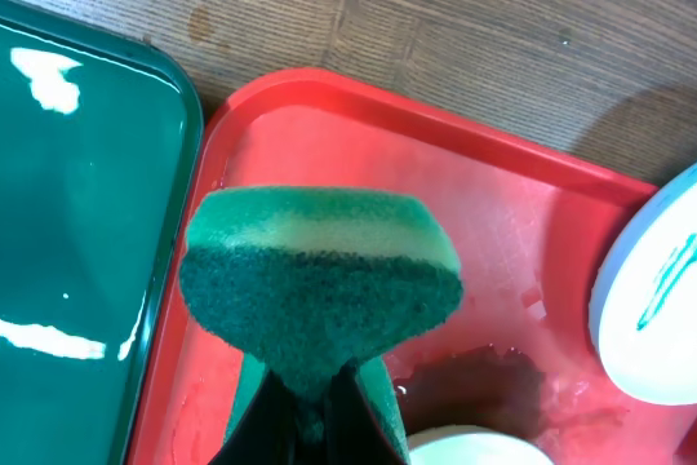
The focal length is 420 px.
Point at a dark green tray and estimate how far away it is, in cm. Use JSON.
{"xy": [50, 114], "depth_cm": 17.0}
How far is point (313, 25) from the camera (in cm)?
18.4
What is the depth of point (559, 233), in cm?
23.8
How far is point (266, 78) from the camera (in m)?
0.170
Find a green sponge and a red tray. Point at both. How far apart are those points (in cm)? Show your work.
Green sponge: pixel (320, 269), depth ≈ 6.9 cm
Red tray: pixel (501, 372), depth ≈ 26.0 cm
Gap in the image plane ≈ 14.2 cm
Depth gap = 26.0 - 6.9 = 19.1 cm
Total distance = sqrt(gap in the image plane^2 + depth gap^2) = sqrt(14.2^2 + 19.1^2) = 23.8 cm
